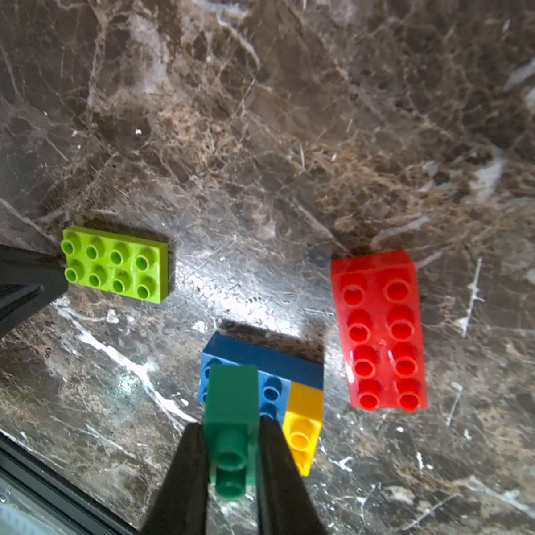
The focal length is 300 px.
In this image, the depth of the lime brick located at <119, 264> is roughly 16.6 cm.
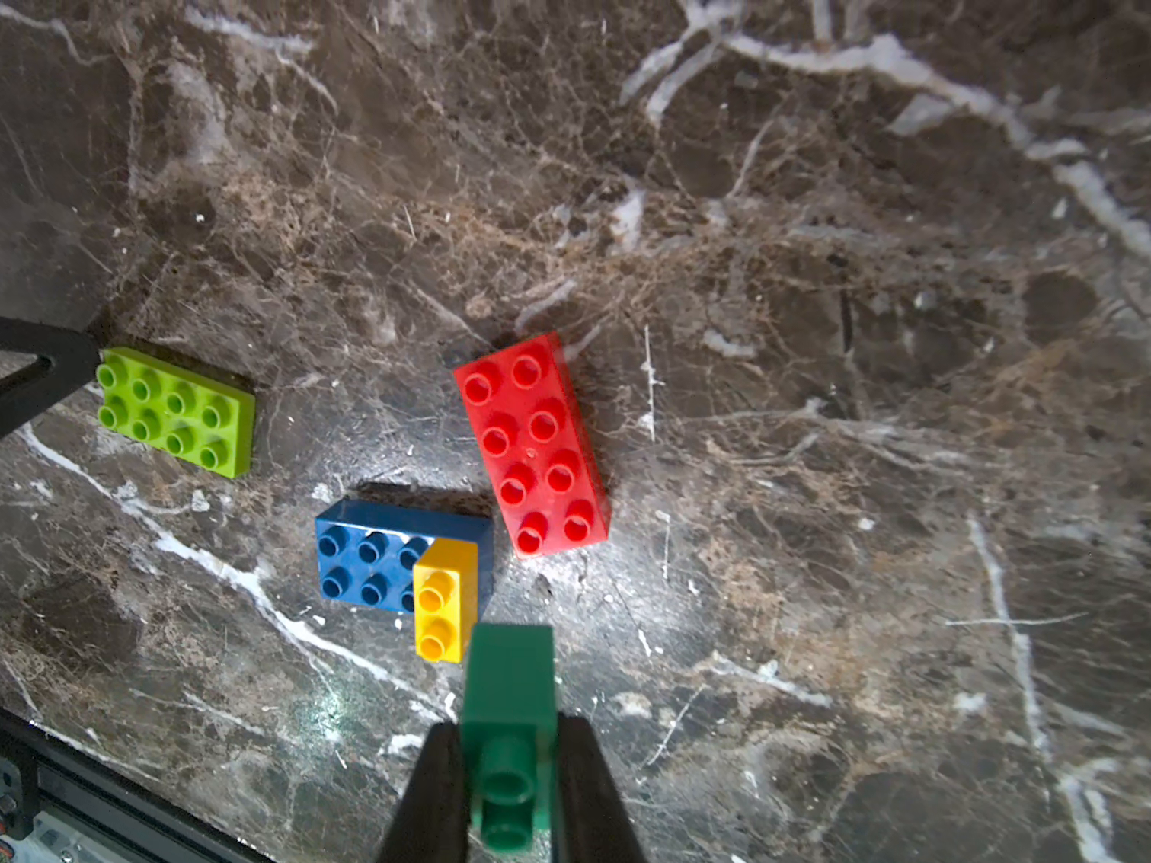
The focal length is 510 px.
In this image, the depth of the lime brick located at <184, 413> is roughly 19.8 cm.
